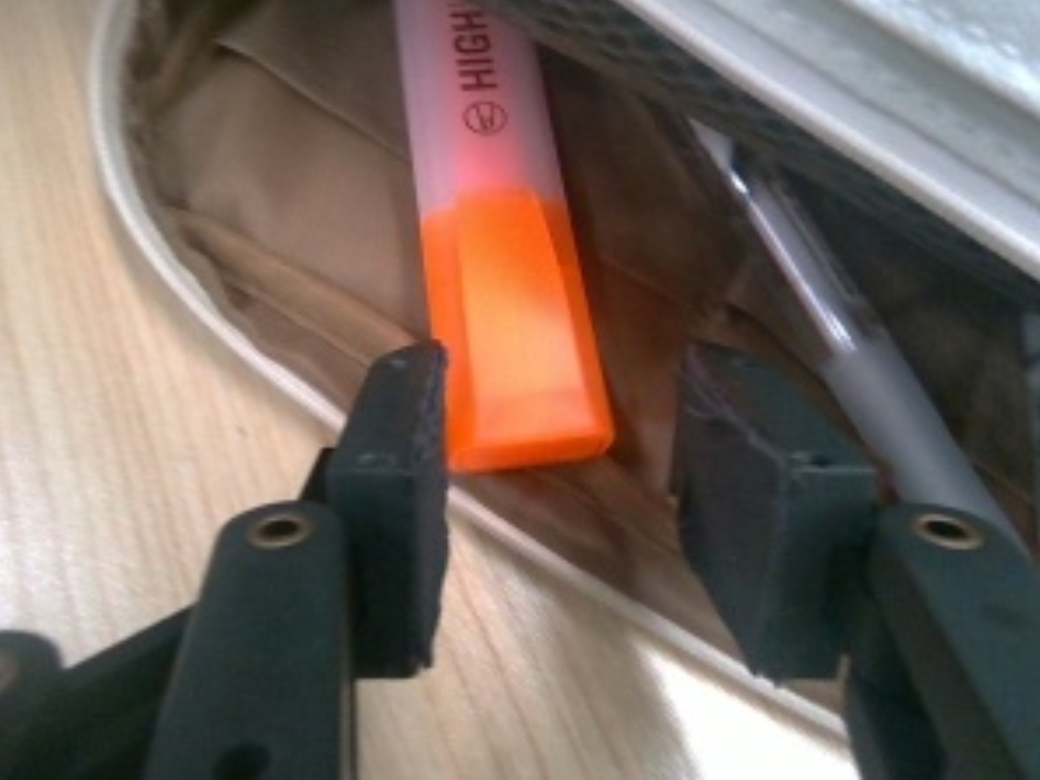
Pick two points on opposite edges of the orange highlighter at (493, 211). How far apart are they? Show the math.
Physical size ≈ 2.1 cm
Opposite edges: (423, 224), (564, 200)
Apparent size = √((564 - 423)² + (224 - 200)²) = 143 px
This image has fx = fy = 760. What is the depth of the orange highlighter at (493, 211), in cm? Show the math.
Depth = focal length × physical size / apparent size = 760 × 2.1 / 143 = 11.2 cm
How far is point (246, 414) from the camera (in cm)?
13.0
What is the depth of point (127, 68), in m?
0.139
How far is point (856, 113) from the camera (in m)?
0.075
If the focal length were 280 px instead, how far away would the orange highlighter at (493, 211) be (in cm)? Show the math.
Depth = focal length × physical size / apparent size = 280 × 2.1 / 143 = 4.1 cm
